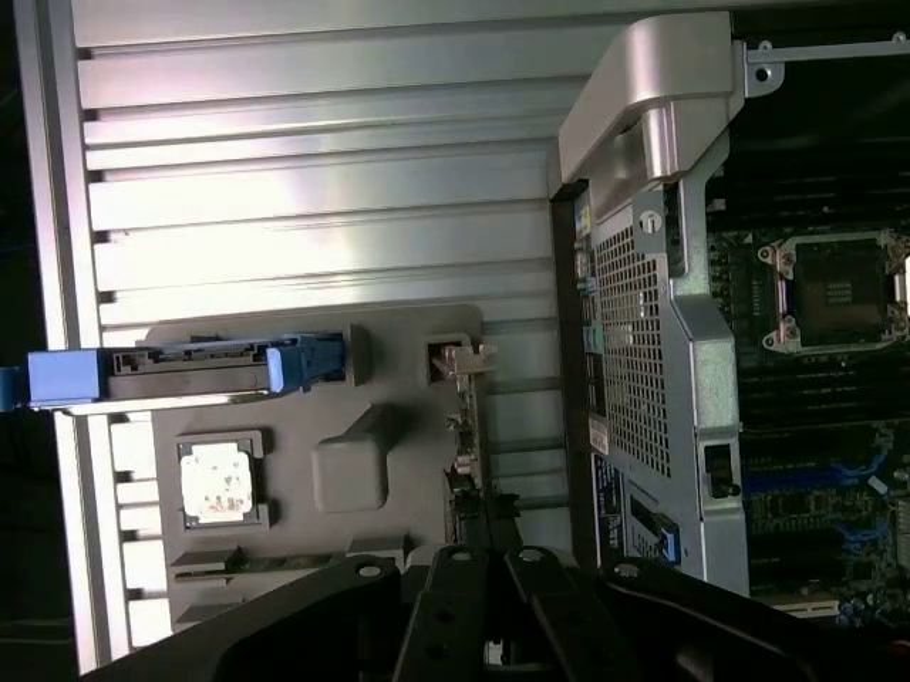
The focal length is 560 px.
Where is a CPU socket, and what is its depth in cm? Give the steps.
Location: (839, 283)
Opposite edges: (831, 234), (837, 351)
Apparent span = sqrt((837 - 831)^2 + (351 - 234)^2) = 117 px
Actual span ≈ 7.5 cm
Distance = focal length * actual span / apparent span = 560 * 7.5 / 117 = 35.9 cm
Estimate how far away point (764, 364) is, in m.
0.355
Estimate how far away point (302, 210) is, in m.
0.367
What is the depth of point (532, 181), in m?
0.367
